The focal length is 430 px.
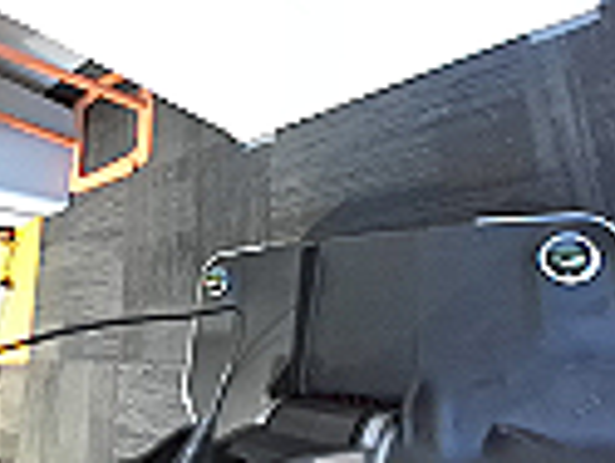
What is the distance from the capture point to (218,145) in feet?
4.240

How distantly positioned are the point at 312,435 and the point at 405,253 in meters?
0.300

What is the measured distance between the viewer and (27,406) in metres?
1.658

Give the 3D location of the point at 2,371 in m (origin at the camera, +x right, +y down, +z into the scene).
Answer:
(-1.382, 0.637, 1.829)

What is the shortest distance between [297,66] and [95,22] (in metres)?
0.401

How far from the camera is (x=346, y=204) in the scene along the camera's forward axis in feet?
3.318

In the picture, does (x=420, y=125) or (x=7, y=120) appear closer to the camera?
(x=420, y=125)

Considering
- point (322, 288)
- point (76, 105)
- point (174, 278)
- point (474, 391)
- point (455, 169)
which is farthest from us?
point (76, 105)

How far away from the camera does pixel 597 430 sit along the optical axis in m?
0.448

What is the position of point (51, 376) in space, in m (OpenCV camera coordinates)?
(-0.995, 0.566, 1.587)

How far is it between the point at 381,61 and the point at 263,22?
283mm

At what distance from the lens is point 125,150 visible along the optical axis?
152.2 centimetres

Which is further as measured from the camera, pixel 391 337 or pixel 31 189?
pixel 31 189

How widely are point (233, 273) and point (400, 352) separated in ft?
1.100

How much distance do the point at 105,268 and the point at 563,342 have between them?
1.449 metres

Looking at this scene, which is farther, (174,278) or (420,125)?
(174,278)

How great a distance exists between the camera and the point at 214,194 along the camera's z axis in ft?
4.153

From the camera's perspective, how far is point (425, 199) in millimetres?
911

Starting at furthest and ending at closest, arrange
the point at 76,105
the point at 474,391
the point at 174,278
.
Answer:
the point at 76,105
the point at 174,278
the point at 474,391

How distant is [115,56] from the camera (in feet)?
2.698

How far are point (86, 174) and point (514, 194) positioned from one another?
1495mm

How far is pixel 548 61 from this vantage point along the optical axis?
0.828m

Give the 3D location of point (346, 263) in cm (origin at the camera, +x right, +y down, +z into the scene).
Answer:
(6.4, 5.3, 71.7)
